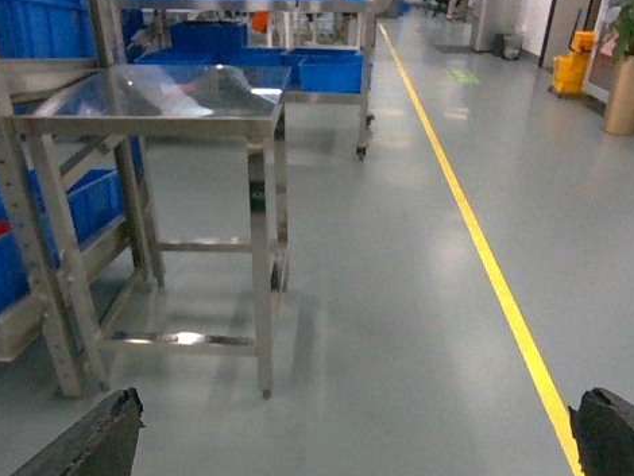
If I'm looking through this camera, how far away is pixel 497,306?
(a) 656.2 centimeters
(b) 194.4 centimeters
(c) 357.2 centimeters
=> b
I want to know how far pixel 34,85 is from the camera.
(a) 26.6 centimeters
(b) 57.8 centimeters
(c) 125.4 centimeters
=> c
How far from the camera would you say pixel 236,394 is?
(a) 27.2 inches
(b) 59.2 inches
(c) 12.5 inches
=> b
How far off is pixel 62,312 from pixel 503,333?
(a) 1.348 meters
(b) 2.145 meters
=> a
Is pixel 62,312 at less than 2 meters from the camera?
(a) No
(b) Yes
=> b
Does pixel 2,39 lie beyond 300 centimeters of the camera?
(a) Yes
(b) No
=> b
